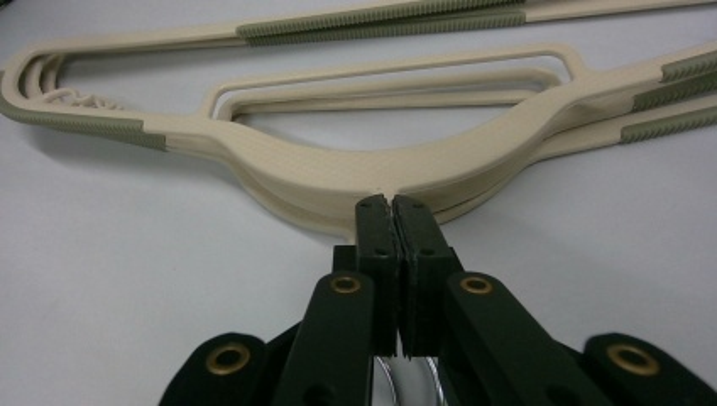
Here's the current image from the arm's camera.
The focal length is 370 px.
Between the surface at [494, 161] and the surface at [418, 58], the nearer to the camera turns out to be the surface at [494, 161].
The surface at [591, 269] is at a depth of 12.3 cm.
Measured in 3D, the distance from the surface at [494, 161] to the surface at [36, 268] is 19.2 cm.
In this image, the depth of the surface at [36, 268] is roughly 15.9 cm.
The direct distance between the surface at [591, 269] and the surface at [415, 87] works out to 10.6 cm.
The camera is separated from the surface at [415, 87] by 17.4 cm.
